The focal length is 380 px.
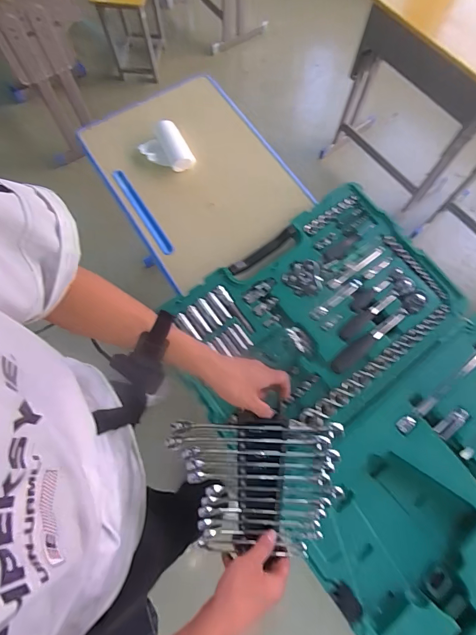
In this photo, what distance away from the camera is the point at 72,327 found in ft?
1.524

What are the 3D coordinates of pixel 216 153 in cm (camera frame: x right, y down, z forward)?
(-5.0, -41.7, 91.7)

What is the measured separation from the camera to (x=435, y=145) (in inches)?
68.76

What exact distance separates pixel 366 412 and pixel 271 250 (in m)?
0.364

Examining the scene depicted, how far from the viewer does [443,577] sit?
64.6 cm

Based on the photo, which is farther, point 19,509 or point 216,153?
point 216,153

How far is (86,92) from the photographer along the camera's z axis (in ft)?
5.675

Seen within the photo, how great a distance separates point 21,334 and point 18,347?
0.86 inches

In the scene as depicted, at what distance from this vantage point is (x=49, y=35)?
3.922ft

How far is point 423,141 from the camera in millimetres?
1765

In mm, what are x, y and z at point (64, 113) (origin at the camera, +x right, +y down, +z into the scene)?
(-682, -818, 1461)

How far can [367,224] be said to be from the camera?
78.3 centimetres

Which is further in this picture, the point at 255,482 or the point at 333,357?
the point at 333,357

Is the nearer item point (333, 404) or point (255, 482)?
point (255, 482)

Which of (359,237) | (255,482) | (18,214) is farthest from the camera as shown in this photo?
(359,237)

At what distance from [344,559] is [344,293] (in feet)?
1.496

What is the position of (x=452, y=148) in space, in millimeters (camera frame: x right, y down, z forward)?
(785, -616, 1276)

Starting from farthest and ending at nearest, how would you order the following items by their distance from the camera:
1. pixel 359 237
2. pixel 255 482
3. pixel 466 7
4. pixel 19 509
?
pixel 466 7
pixel 359 237
pixel 255 482
pixel 19 509

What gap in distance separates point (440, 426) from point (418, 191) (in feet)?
3.967

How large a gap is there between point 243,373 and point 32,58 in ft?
4.521

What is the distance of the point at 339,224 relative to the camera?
783mm

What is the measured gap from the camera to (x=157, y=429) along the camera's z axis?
1344 mm

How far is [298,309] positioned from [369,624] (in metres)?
0.510
